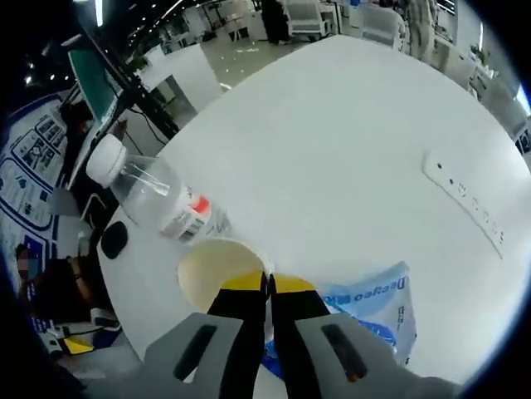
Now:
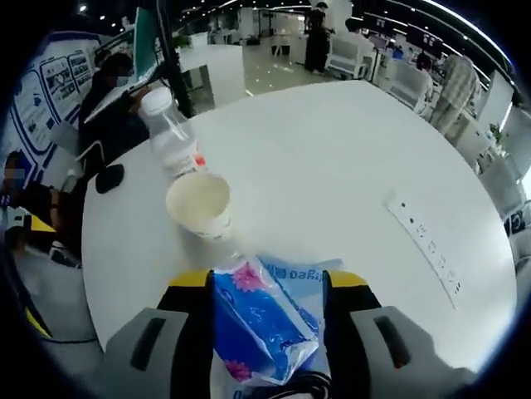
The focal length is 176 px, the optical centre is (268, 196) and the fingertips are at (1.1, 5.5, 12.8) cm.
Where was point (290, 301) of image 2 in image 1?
[363, 325]
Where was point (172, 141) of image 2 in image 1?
[153, 200]
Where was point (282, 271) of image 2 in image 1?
[345, 298]
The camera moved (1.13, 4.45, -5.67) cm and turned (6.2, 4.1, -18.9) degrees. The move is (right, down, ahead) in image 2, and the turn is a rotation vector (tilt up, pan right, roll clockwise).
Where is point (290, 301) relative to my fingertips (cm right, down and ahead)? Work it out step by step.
Same point in image 1: (363, 325)
Lens distortion: too large to triangulate
Depth ≈ 16.6 cm
Right of the camera ≈ 2.5 cm
Down from the camera ≈ 11.5 cm
Offset = (right, down, depth) - fingertips = (2.5, 11.5, 16.6) - (1.1, 5.5, 12.8) = (1.4, 6.0, 3.8) cm
Would closing now pinch that exact spot? no
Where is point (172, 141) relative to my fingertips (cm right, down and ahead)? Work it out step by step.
Same point in image 1: (153, 200)
Lens distortion: too large to triangulate
Depth ≈ 15.9 cm
Right of the camera ≈ -10.1 cm
Down from the camera ≈ -5.7 cm
Offset = (right, down, depth) - fingertips = (-10.1, -5.7, 15.9) - (1.1, 5.5, 12.8) = (-11.2, -11.2, 3.1) cm
Would closing now pinch that exact spot? no
